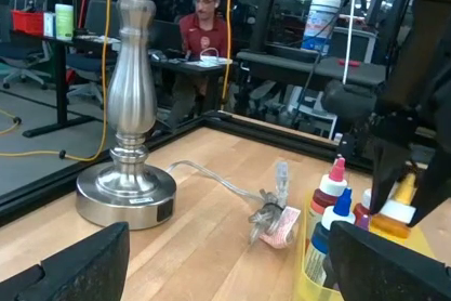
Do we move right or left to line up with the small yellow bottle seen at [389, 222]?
Right
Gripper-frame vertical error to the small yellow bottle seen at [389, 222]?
Down by 79 mm
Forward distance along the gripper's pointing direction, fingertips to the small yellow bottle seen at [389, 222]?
168 mm
